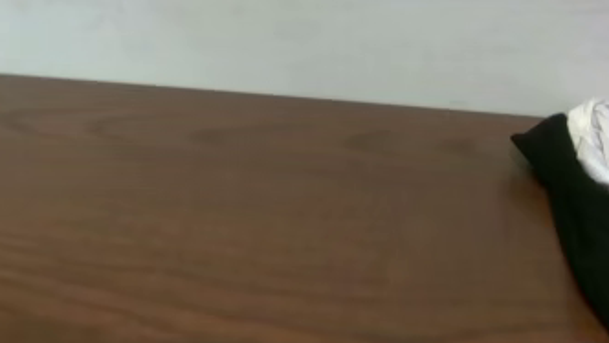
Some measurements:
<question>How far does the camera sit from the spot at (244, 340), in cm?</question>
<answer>32.4 centimeters</answer>
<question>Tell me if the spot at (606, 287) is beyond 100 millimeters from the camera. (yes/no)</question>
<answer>yes</answer>
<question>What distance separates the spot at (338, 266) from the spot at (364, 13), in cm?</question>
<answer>28.7 centimeters</answer>
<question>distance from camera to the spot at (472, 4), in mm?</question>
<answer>562 millimeters</answer>
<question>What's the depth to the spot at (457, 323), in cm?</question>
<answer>34.8 centimeters</answer>
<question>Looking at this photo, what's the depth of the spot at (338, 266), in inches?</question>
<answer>15.2 inches</answer>
